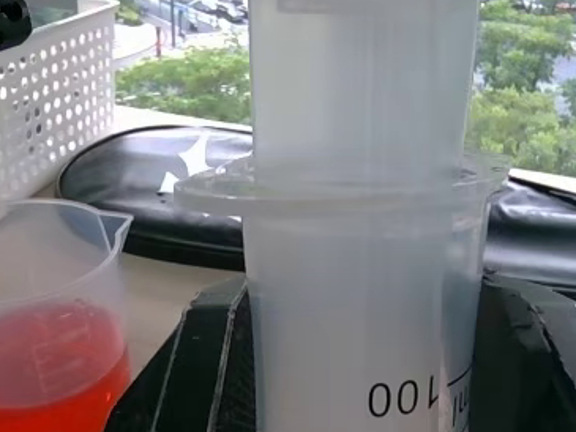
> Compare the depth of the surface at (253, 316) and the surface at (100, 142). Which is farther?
surface at (100, 142)
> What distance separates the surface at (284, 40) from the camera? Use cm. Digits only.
8.3
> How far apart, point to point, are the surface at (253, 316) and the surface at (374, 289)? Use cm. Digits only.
2.0
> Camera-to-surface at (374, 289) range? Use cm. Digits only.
8.2
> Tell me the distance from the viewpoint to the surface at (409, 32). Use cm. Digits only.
8.0
